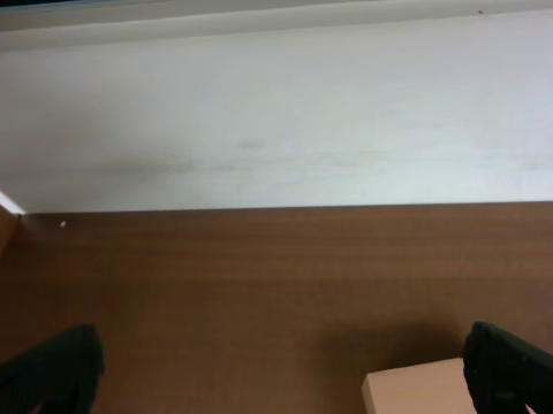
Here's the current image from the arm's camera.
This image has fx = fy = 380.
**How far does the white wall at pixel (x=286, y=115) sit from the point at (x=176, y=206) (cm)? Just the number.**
32.9

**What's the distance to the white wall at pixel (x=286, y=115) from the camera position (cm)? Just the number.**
53.9

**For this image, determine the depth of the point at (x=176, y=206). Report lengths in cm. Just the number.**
75.3

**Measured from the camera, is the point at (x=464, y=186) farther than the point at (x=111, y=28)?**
yep

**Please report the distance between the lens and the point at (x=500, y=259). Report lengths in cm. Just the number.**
61.1

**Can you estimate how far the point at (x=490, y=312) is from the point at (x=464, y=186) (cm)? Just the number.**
21.4

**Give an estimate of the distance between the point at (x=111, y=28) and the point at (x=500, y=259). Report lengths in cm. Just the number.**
66.5

